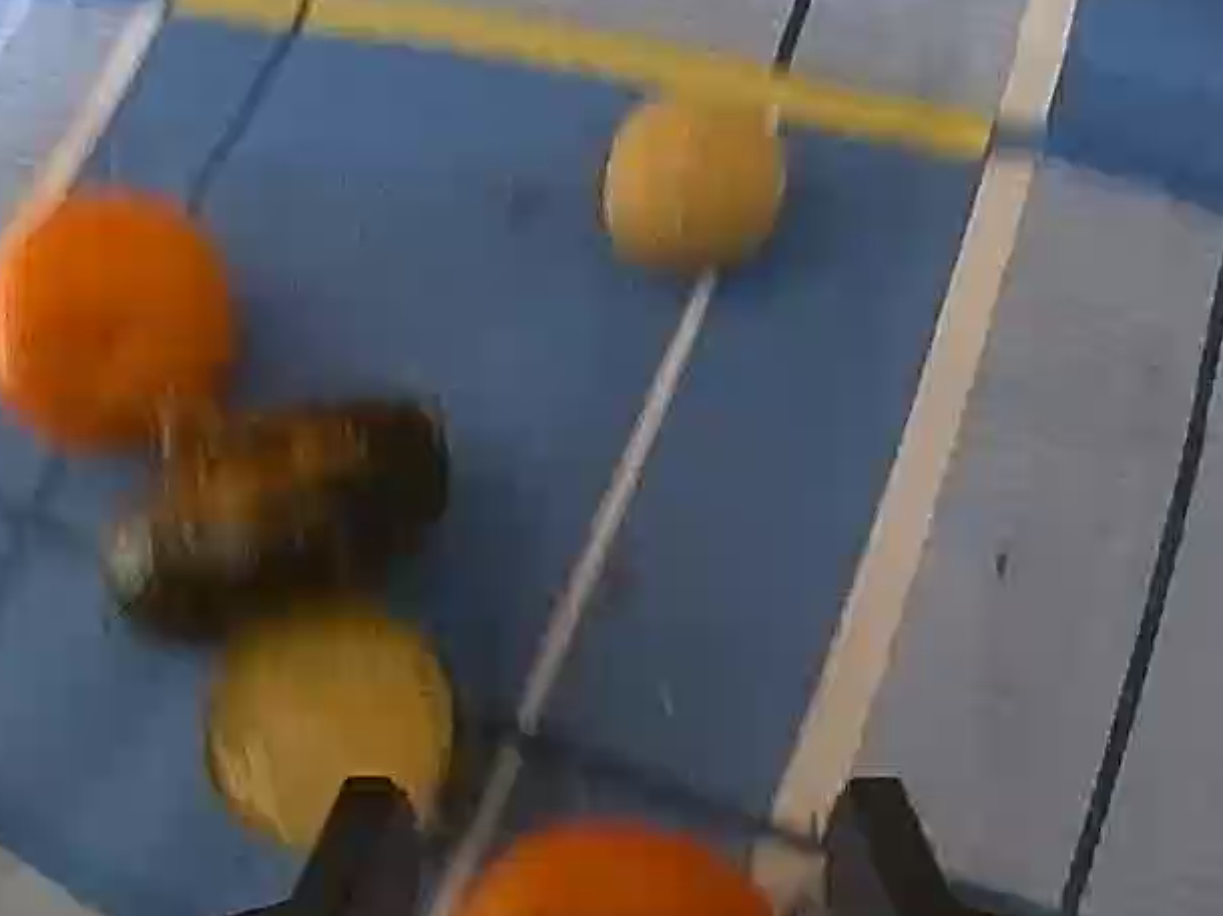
1. If the fruit at (695, 177) were picked up and set down at the smaller orange at (103, 304), which way would it have moved across the image: left or right? Format: JSON
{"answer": "left"}
2. I need to know whether the fruit at (695, 177) is narrow enough for fingers that open to 59 mm. Is it? Format: JSON
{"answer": true}
